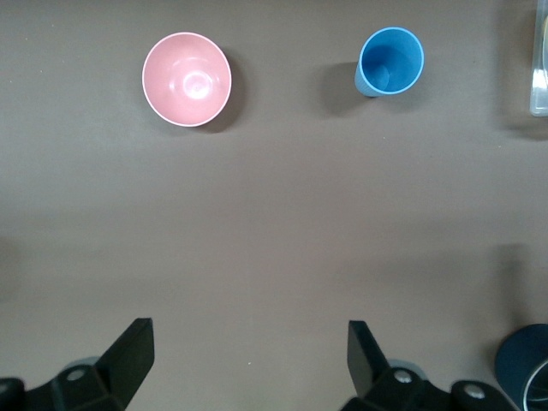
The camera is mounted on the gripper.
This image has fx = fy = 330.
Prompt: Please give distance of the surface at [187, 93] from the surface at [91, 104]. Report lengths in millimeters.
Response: 171mm

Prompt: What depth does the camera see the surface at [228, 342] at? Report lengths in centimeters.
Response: 62cm

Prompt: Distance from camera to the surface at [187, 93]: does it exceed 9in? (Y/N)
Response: Y

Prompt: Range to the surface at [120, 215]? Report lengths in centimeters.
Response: 59cm

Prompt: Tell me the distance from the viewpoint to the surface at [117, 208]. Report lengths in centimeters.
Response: 59cm

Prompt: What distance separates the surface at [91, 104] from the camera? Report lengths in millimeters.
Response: 557mm

